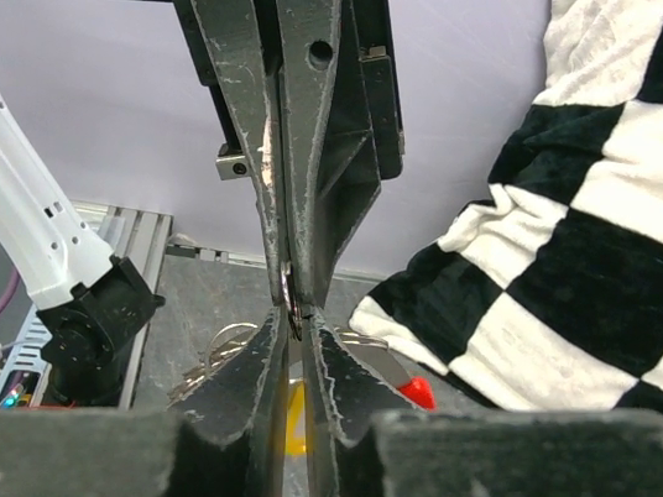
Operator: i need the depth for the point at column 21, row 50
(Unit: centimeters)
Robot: Roughly 61.8 cm from the viewpoint.
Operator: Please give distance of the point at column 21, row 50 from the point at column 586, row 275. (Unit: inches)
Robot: My estimate is 27.2 in.
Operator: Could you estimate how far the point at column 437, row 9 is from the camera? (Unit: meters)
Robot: About 0.645 m from the camera.
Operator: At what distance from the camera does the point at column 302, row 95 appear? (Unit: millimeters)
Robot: Close to 164 mm.
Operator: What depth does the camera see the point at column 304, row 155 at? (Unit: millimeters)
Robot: 162 mm or so.
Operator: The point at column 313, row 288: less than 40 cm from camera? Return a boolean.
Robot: True
